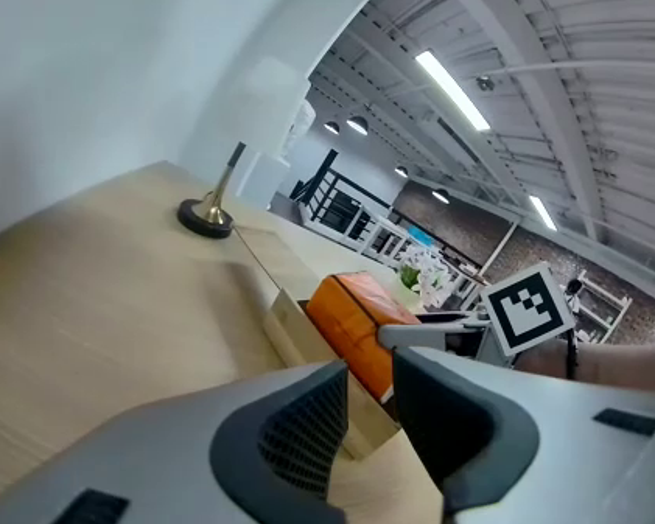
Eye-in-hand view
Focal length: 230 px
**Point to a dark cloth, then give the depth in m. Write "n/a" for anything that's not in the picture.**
n/a

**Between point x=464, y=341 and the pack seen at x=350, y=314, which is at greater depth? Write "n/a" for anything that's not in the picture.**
The pack seen at x=350, y=314 sits farther back.

